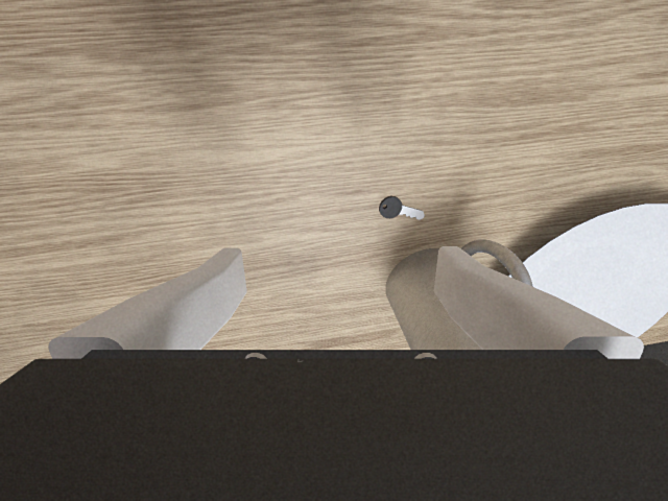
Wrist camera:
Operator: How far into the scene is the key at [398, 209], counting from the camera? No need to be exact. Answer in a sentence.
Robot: Seen from the camera, the key at [398, 209] lies at a depth of 23 cm.
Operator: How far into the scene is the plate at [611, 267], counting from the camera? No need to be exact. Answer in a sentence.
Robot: Seen from the camera, the plate at [611, 267] lies at a depth of 31 cm.
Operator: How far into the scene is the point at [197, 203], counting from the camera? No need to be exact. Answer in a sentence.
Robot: Seen from the camera, the point at [197, 203] lies at a depth of 21 cm.
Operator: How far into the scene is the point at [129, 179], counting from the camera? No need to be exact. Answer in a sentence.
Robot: Seen from the camera, the point at [129, 179] lies at a depth of 19 cm.
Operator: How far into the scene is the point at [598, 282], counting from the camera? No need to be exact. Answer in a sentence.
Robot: Seen from the camera, the point at [598, 282] lies at a depth of 32 cm.
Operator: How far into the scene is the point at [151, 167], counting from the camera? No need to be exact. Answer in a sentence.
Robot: Seen from the camera, the point at [151, 167] lies at a depth of 19 cm.
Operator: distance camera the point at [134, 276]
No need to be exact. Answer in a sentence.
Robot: The camera sees the point at [134, 276] at a depth of 23 cm.
